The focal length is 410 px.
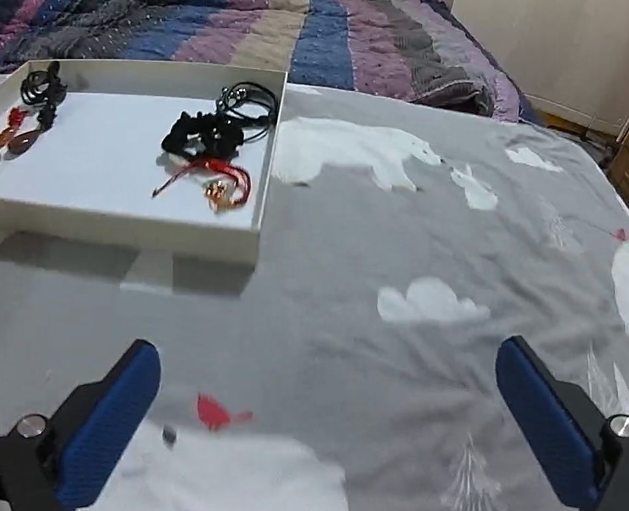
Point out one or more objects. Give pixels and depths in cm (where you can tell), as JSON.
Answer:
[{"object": "red cord bracelet", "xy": [220, 187]}, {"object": "black beaded bracelet", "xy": [201, 133]}, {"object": "shallow white tray", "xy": [85, 216], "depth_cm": 24.1}]

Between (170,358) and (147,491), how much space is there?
0.080 meters

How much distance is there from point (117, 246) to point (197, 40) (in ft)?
3.380

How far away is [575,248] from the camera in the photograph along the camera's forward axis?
33.3cm

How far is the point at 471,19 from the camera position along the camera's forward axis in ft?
6.251

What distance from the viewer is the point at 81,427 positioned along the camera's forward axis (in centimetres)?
7.1

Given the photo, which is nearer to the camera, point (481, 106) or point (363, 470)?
point (363, 470)

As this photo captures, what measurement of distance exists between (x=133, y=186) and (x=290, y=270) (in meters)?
0.150

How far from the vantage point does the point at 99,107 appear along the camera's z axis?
379 mm

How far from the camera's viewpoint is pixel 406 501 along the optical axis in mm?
184

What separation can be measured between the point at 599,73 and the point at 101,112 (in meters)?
2.833

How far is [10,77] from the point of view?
0.348 metres

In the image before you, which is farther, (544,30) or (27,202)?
(544,30)

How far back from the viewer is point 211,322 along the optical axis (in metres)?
0.242

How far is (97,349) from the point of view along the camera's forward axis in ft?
0.706

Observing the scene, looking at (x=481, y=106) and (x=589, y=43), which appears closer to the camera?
(x=481, y=106)

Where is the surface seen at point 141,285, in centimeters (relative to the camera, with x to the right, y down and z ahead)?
(-11.2, 2.1, 25.0)

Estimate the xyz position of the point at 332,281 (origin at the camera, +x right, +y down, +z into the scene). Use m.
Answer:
(0.012, 0.018, 0.276)
